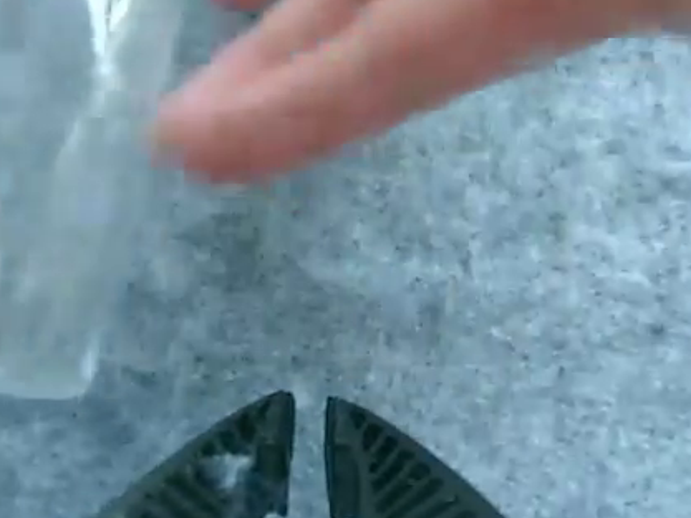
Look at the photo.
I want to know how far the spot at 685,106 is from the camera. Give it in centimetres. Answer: 14.5 centimetres or so.
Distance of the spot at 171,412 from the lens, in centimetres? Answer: The spot at 171,412 sits about 13.1 centimetres away.
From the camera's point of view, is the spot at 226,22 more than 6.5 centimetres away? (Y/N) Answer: Y
